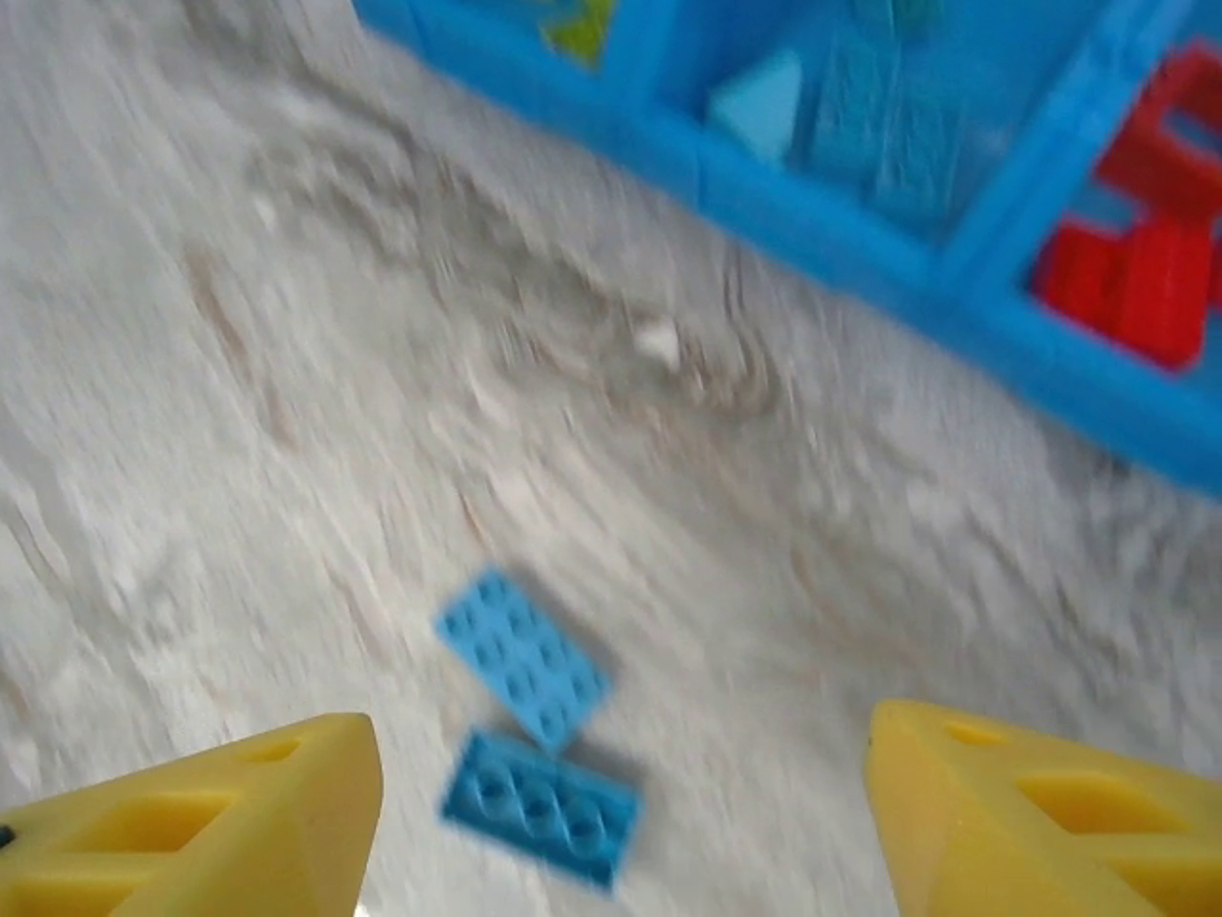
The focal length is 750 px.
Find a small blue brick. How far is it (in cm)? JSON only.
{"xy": [554, 810], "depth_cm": 24.5}
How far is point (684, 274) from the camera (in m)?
0.340
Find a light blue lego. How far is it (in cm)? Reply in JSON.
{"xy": [860, 77], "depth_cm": 34.7}
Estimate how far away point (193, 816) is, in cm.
7.1
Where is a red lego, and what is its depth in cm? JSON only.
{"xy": [1173, 172], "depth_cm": 32.5}
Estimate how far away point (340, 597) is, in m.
0.292
